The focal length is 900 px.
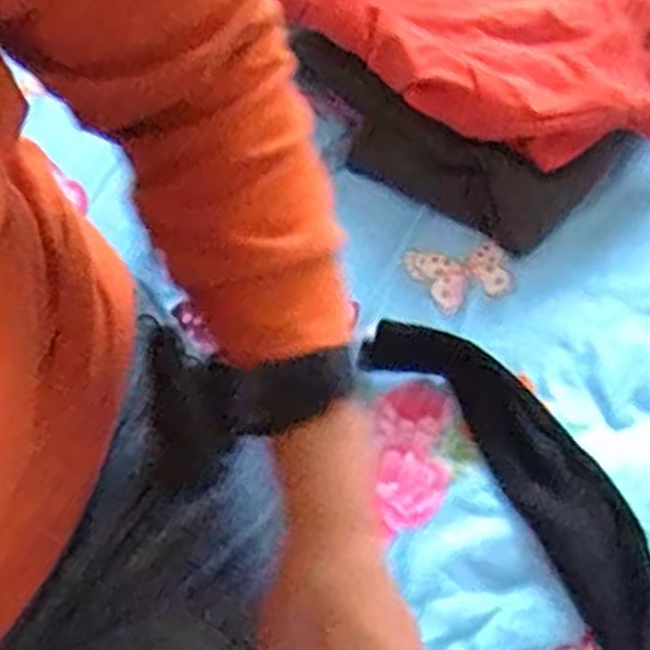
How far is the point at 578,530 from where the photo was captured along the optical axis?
1.670 feet

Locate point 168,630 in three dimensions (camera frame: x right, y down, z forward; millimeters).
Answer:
(-66, 131, 416)

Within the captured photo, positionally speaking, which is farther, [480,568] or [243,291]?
[480,568]

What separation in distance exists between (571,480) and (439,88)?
271mm

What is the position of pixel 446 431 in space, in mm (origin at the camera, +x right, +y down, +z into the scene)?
(75, 65, 554)

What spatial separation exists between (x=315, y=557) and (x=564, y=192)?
0.333 metres

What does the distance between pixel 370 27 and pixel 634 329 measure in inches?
11.00

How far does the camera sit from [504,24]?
0.627 m

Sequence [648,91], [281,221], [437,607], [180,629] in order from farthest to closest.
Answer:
[648,91] > [437,607] > [180,629] > [281,221]

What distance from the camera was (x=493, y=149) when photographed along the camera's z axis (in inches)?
23.69

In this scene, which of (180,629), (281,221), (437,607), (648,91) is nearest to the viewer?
(281,221)

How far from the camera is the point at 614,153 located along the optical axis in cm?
60.4

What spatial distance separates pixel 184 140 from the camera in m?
0.352

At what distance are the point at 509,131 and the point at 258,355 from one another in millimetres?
296

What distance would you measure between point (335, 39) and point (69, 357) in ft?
1.137

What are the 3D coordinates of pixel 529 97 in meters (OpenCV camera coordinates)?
(0.137, -0.152, 0.582)

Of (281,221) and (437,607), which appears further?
(437,607)

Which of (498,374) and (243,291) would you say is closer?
(243,291)

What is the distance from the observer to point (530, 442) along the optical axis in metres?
0.527

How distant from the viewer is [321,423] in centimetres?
37.4

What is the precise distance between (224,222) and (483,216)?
31.0 cm

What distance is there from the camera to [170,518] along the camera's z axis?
0.419m

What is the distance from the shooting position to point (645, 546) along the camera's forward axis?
497 mm
